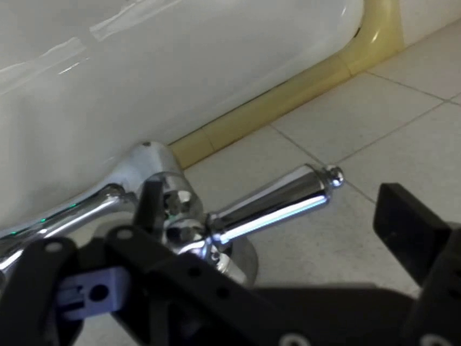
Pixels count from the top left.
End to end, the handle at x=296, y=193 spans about 6.3 centimeters.
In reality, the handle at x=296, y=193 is 1.6 centimeters wide.
